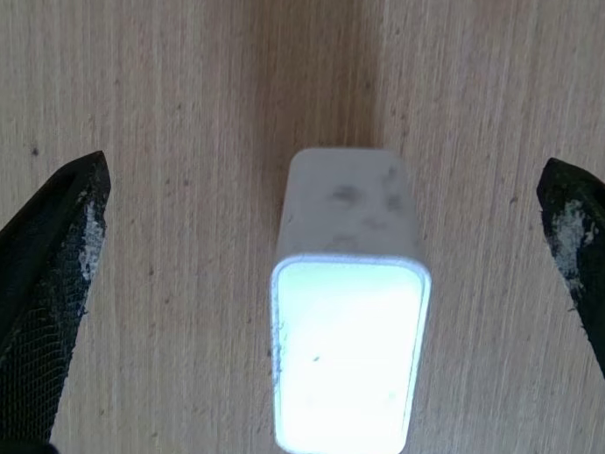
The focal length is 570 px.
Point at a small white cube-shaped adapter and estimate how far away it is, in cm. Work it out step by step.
Pixel: (352, 281)
Edge pixels: (272, 300), (427, 307)
Size in pixels = √((427 − 272)² + (307 − 300)²) = 155 px
Actual size ≈ 2.7 cm
Distance from the camera = focal length × actual size ÷ size in pixels = 570 × 2.7 ÷ 155 = 9.9 cm
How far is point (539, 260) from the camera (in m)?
0.158
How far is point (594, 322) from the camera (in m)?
0.096
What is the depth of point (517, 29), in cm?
14.4
